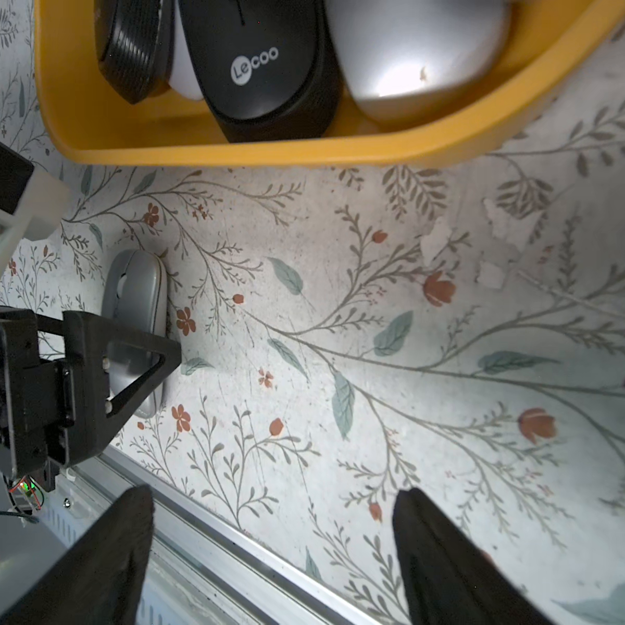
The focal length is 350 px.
> Seen from behind a backlit sign showing this photo, does the black mouse near <258, 44> appear to the right or left of the grey mouse near <414, 48>?
Right
> Starting above the black mouse near <258, 44>, does the gripper need to move right in the image to reach the grey mouse near <414, 48>?
Yes
